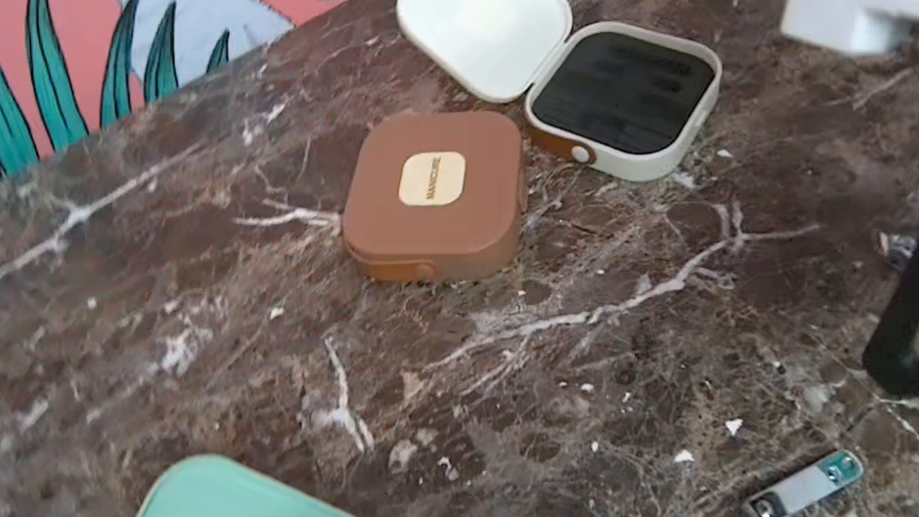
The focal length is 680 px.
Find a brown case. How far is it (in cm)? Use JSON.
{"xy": [437, 196], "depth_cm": 40.6}
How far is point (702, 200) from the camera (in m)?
0.400
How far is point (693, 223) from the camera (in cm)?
39.1
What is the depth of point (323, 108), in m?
0.516
